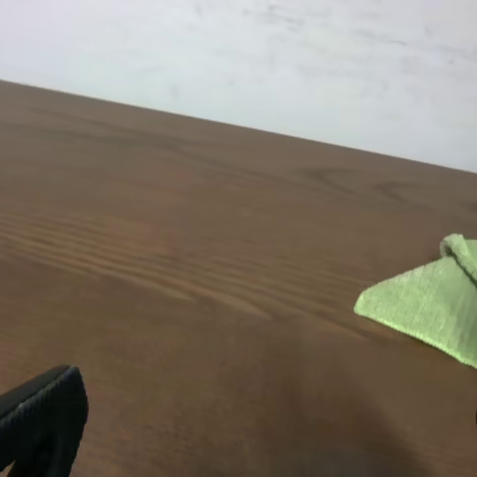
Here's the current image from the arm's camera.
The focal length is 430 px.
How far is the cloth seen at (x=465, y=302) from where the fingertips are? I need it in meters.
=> 0.311
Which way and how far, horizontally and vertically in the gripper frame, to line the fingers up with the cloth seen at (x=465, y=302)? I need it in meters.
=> 0.158 to the right, 0.135 down
